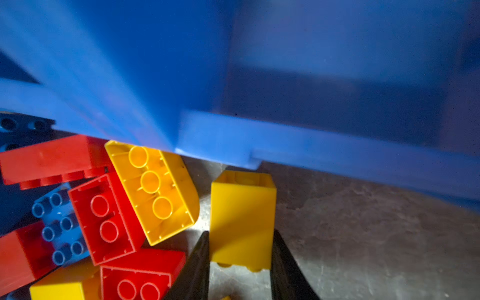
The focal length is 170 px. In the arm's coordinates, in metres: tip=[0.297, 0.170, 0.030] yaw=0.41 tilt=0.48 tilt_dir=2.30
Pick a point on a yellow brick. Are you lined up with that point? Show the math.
Yellow brick: at (74, 282)
Where the gripper would land: (238, 243)
Gap right in the image: about -0.097 m
Gap up in the image: about -0.025 m
Image right, in the arm's axes = (cos(yaw), sin(yaw)) = (cos(0.41), sin(0.41)) = (0.917, 0.399)
Image up, in the arm's axes = (-sin(yaw), cos(yaw)) = (-0.399, 0.917)
Move = gap right * image right + gap up * image up = -0.097 * (0.917, 0.399) + (-0.025) * (-0.399, 0.917) = (-0.079, -0.062) m
New position = tip + move = (0.297, 0.170) + (-0.079, -0.062) = (0.218, 0.108) m
Length of the move = sqrt((-0.079)^2 + (-0.062)^2) = 0.100 m
Lined up (within 0.02 m)? 0.100 >= 0.02, so no
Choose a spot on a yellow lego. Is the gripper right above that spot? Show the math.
Yellow lego: at (244, 192)
Where the gripper would land: (238, 243)
Gap right in the image: about 0.004 m
Gap up in the image: about 0.030 m
Image right, in the arm's axes = (cos(yaw), sin(yaw)) = (cos(0.41), sin(0.41)) = (0.917, 0.399)
Image up, in the arm's axes = (-sin(yaw), cos(yaw)) = (-0.399, 0.917)
Move = gap right * image right + gap up * image up = 0.004 * (0.917, 0.399) + 0.030 * (-0.399, 0.917) = (-0.008, 0.029) m
New position = tip + move = (0.297, 0.170) + (-0.008, 0.029) = (0.289, 0.199) m
Length of the move = sqrt((-0.008)^2 + 0.029^2) = 0.030 m
Lined up (within 0.02 m)? 0.030 >= 0.02, so no
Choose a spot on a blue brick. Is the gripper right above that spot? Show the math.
Blue brick: at (52, 208)
Where the gripper would land: (238, 243)
Gap right in the image: about -0.127 m
Gap up in the image: about 0.011 m
Image right, in the arm's axes = (cos(yaw), sin(yaw)) = (cos(0.41), sin(0.41)) = (0.917, 0.399)
Image up, in the arm's axes = (-sin(yaw), cos(yaw)) = (-0.399, 0.917)
Move = gap right * image right + gap up * image up = -0.127 * (0.917, 0.399) + 0.011 * (-0.399, 0.917) = (-0.121, -0.041) m
New position = tip + move = (0.297, 0.170) + (-0.121, -0.041) = (0.176, 0.129) m
Length of the move = sqrt((-0.121)^2 + (-0.041)^2) = 0.128 m
Lined up (within 0.02 m)? 0.128 >= 0.02, so no
